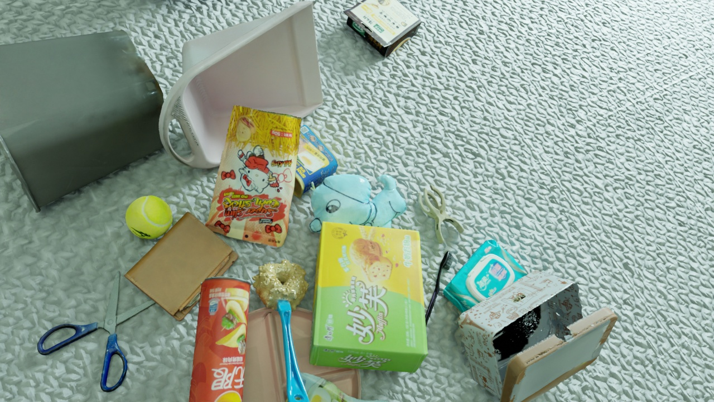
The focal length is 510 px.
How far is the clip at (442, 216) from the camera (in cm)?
88.9
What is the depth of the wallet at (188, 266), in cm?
76.5
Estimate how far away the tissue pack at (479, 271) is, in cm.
83.9
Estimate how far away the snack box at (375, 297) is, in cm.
75.9
